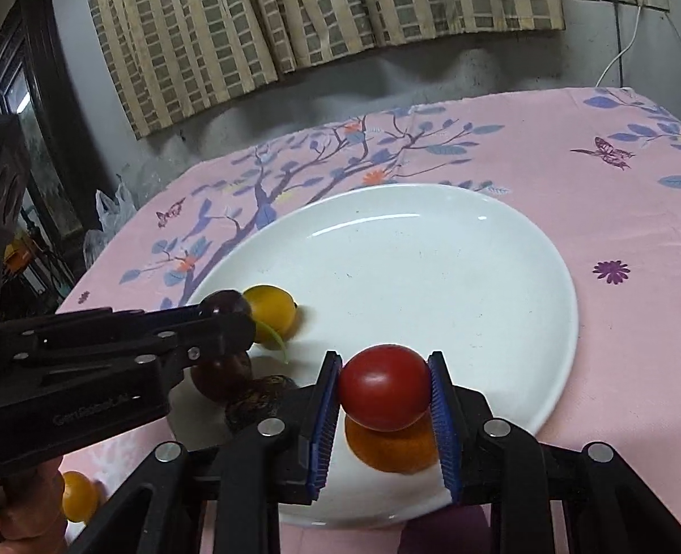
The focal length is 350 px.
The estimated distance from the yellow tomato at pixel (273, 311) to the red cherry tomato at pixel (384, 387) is 13.0 cm.
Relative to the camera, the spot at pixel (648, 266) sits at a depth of 16.2 cm.
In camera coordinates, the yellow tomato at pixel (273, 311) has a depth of 21.7 cm.
